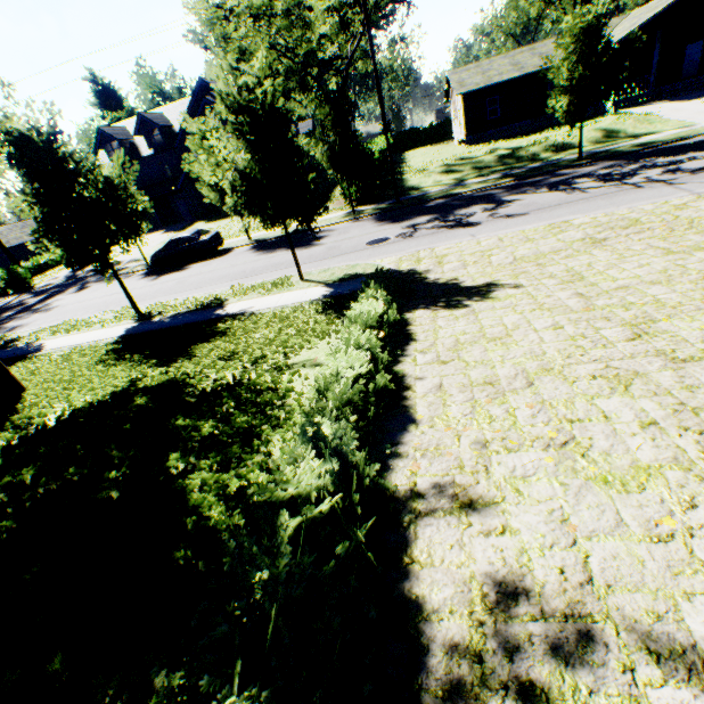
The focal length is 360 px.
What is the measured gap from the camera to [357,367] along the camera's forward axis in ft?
16.1

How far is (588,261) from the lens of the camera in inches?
333

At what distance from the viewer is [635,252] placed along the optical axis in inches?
326

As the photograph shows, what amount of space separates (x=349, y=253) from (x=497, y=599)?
13661 millimetres

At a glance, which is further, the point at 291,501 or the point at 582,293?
the point at 582,293

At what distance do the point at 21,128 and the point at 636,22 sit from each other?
126ft

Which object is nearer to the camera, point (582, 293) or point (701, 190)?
point (582, 293)

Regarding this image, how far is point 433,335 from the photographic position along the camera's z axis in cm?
670

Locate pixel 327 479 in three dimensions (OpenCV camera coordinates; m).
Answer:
(-0.21, 1.11, 3.17)

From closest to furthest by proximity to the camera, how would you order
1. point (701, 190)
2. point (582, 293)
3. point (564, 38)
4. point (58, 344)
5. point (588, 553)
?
point (588, 553) < point (582, 293) < point (701, 190) < point (58, 344) < point (564, 38)

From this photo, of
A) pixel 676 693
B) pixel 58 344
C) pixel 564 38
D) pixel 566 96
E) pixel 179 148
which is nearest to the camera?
pixel 676 693

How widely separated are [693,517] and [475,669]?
76.9 inches

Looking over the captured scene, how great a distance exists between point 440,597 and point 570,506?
4.32 feet

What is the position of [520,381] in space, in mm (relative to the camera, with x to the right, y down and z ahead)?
(2179, 382, 4747)

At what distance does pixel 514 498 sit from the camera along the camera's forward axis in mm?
3161

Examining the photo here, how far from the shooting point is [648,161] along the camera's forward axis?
1572 centimetres

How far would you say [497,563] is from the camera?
269 centimetres

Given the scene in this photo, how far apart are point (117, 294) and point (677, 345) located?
893 inches

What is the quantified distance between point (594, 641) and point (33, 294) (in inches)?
1449

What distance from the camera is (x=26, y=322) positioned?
1918cm

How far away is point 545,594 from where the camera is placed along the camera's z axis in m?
2.43

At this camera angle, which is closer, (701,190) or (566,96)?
(701,190)

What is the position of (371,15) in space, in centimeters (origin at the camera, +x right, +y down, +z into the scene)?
(121, -2048, 2249)
